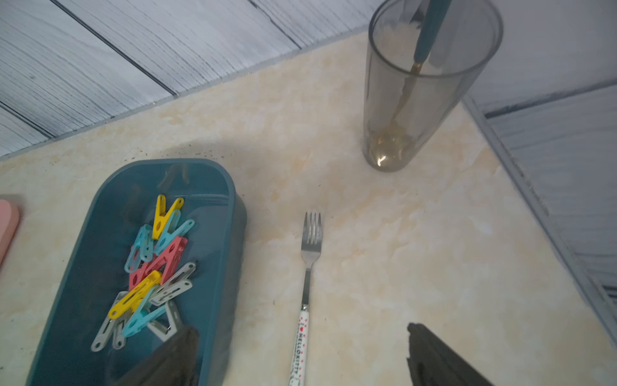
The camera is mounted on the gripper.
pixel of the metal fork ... (310, 240)
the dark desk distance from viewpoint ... Dark desk not visible
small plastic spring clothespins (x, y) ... (151, 267)
